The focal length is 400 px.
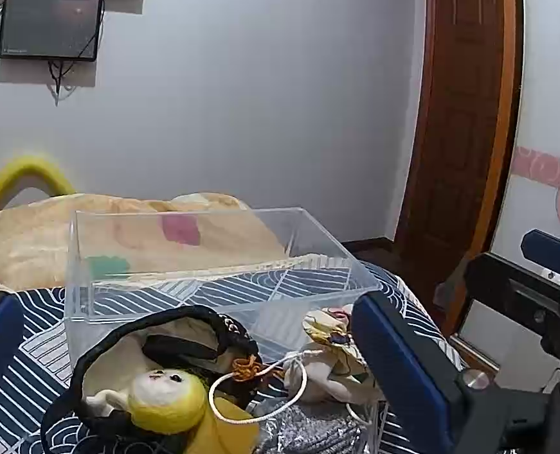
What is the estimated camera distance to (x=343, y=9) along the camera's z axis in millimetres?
1892

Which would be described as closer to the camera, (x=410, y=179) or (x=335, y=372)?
(x=335, y=372)

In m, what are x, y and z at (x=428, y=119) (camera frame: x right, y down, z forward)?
(0.943, -0.625, 2.266)

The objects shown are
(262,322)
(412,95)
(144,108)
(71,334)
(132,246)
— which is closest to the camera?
(71,334)

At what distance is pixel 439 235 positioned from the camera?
88.29 inches

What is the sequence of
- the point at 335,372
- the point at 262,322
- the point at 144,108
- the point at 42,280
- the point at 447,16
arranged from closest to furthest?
the point at 335,372
the point at 262,322
the point at 42,280
the point at 144,108
the point at 447,16

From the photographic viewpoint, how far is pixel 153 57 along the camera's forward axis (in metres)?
1.48

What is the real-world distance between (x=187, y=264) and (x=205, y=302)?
0.187 feet

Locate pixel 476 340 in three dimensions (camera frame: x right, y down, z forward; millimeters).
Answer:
(828, 472, 1448)

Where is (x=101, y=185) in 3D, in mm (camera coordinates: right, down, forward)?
(-755, -170, 1559)

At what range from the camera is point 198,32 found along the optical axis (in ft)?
5.05

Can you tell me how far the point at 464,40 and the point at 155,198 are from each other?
1927 mm

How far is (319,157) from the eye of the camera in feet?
6.97

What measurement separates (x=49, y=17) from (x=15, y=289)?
115.9 cm

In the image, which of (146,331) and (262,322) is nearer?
(146,331)

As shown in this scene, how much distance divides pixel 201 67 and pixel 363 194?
1.28 metres

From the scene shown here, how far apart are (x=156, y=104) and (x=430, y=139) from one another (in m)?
1.62

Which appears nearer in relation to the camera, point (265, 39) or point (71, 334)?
point (71, 334)

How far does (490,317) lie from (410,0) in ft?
6.23

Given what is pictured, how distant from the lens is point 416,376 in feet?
0.28

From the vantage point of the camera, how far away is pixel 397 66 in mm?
2222

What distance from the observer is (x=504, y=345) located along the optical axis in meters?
1.33

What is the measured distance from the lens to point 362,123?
221.1 centimetres
